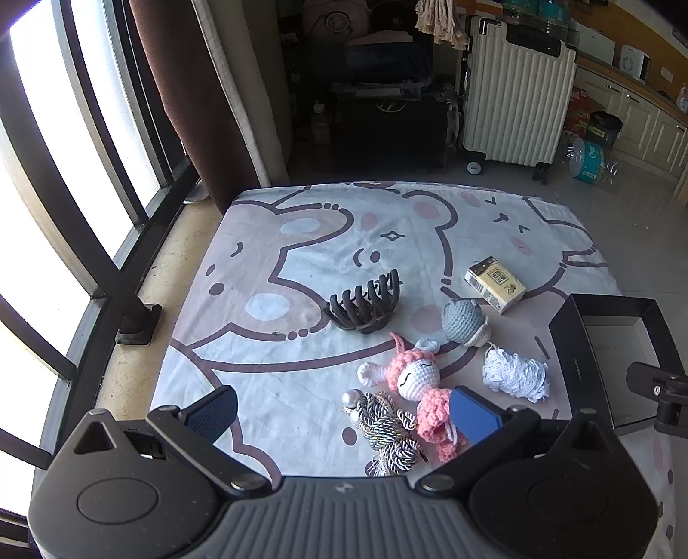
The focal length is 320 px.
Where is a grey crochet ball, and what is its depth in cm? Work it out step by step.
Position in the image: (464, 323)
Edge pixels: (465, 299), (467, 346)
Apparent size = √((467 - 465)² + (346 - 299)²) = 47 px
Actual size ≈ 5.4 cm
Depth = focal length × actual size / apparent size = 320 × 5.4 / 47 = 36.8 cm
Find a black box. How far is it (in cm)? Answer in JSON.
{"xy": [600, 334], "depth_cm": 36.1}
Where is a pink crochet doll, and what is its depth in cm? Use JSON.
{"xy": [412, 375], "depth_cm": 30.8}
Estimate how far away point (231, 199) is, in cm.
60.9
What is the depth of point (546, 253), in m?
0.47
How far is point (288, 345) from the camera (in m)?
0.39
